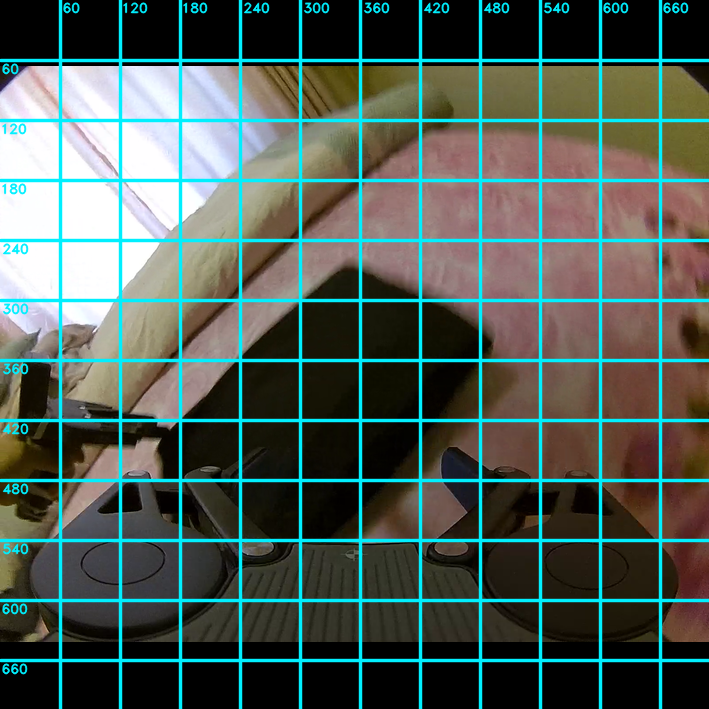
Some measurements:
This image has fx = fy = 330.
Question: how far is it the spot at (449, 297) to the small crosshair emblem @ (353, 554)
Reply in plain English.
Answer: The segment joining the spot at (449, 297) and the small crosshair emblem @ (353, 554) has a length of 29.6 cm.

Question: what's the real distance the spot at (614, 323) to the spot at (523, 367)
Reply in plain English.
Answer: The distance separating the spot at (614, 323) and the spot at (523, 367) is roughly 9.4 cm.

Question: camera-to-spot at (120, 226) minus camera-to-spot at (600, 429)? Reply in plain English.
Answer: Measured from the camera, the spot at (120, 226) sits behind the spot at (600, 429) by 105.8 cm.

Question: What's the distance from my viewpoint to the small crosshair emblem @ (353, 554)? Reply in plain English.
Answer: In camera coordinates, the small crosshair emblem @ (353, 554) has a depth of 5.5 cm.

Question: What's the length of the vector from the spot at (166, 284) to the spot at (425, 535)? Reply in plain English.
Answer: Going straight from the spot at (166, 284) to the spot at (425, 535) covers 60.2 cm.

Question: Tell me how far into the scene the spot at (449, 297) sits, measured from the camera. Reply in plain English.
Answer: The distance from the camera to the spot at (449, 297) is 31.5 cm.

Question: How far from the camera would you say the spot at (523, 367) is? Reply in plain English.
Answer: The distance between the lens and the spot at (523, 367) is 23.6 cm.

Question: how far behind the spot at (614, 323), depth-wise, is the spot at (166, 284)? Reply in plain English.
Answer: Along the optical axis, the spot at (166, 284) is offset behind the spot at (614, 323) by 34.3 cm.

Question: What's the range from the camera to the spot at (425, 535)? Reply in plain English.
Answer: Seen from the camera, the spot at (425, 535) lies at a depth of 19.9 cm.

